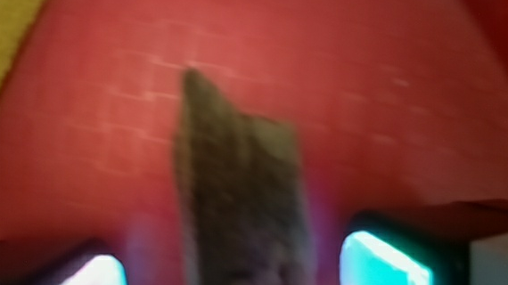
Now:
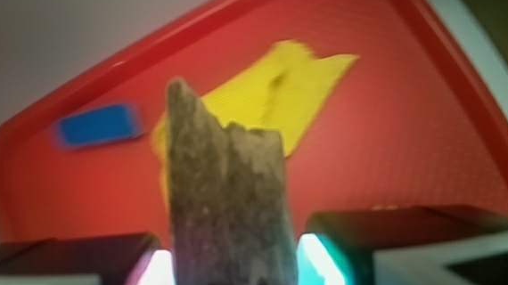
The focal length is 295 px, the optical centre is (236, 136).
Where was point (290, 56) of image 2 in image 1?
out of view
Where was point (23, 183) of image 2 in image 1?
out of view
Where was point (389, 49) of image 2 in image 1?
out of view
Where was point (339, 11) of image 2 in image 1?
out of view
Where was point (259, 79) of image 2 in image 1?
out of view
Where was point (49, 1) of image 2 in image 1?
out of view
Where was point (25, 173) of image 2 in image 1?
out of view
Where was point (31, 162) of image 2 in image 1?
out of view
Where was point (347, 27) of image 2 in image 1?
out of view
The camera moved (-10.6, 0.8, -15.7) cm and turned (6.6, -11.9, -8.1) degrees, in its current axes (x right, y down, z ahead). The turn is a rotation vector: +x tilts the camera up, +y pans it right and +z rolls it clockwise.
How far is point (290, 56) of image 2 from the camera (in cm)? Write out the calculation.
In image 1: out of view, so can't triangulate
Depth by eye ≈ 24.0 cm
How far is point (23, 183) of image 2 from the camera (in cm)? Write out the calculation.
In image 1: out of view, so can't triangulate
Depth by eye ≈ 25.8 cm
